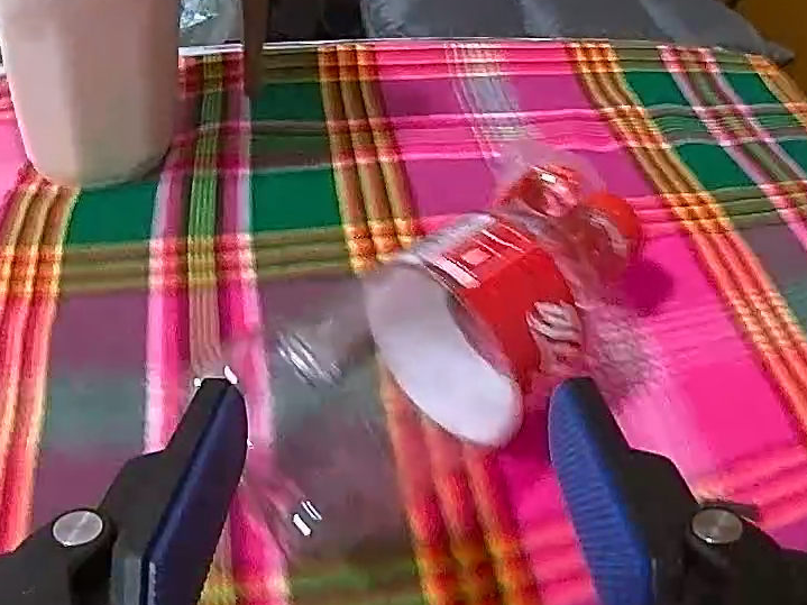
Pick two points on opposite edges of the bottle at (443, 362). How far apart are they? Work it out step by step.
Real size ≈ 5.7 cm
Opposite edges: (380, 265), (498, 445)
Size in pixels = √((498 - 380)² + (445 - 265)²) = 215 px
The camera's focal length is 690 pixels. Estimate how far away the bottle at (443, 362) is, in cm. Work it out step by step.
Distance from the camera = focal length × real size / size in pixels = 690 × 5.7 / 215 = 18.3 cm
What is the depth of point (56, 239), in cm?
24.9
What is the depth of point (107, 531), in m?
0.07
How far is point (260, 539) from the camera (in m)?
0.17
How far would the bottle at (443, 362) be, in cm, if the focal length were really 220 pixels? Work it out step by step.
Distance from the camera = focal length × real size / size in pixels = 220 × 5.7 / 215 = 5.8 cm
